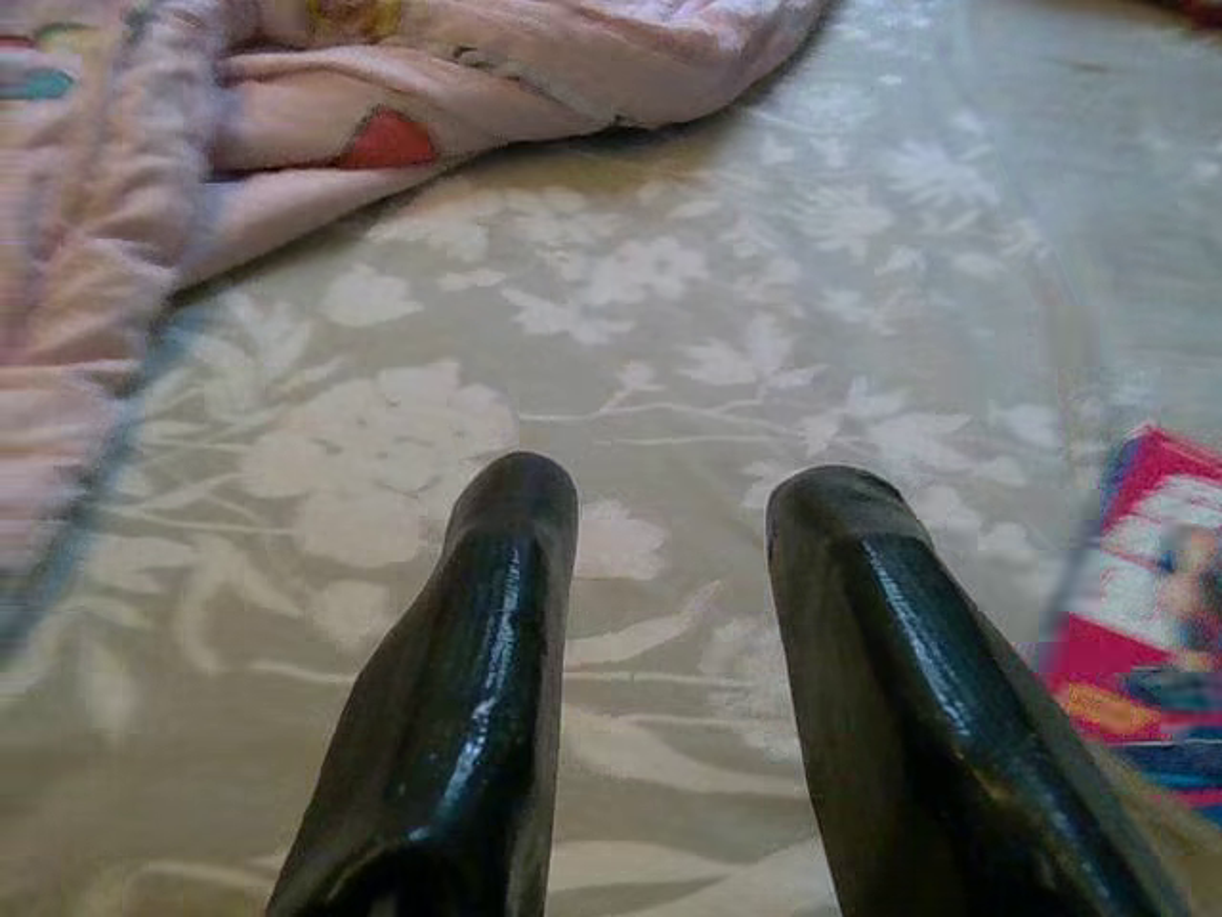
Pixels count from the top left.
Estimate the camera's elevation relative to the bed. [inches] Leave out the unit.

10.6

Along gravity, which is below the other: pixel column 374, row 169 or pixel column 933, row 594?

pixel column 374, row 169

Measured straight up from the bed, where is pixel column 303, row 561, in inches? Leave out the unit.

0.0

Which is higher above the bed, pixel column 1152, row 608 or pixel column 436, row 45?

pixel column 436, row 45

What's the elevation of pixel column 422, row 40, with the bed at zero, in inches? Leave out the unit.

2.6

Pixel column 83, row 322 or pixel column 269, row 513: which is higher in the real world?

pixel column 83, row 322

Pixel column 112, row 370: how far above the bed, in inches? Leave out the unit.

0.8

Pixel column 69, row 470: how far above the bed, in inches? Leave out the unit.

0.6

